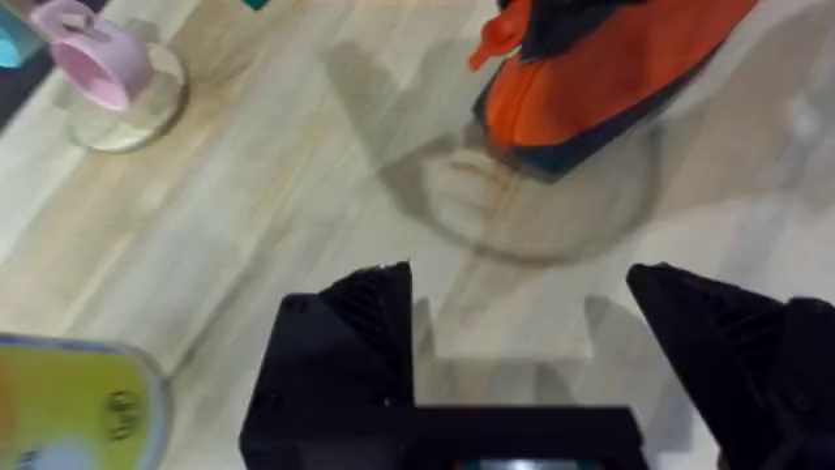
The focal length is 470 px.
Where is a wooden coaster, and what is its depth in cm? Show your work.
Position in the image: (111, 131)
Edges: (80, 144), (183, 69)
Span in the image = √((183 - 80)² + (144 - 69)²) = 127 px
Real span ≈ 10.2 cm
Depth = focal length · real span / span in the image = 470 · 10.2 / 127 = 37.7 cm
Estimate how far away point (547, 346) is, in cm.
28.8
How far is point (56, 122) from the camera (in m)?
0.40
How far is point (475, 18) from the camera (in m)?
0.36
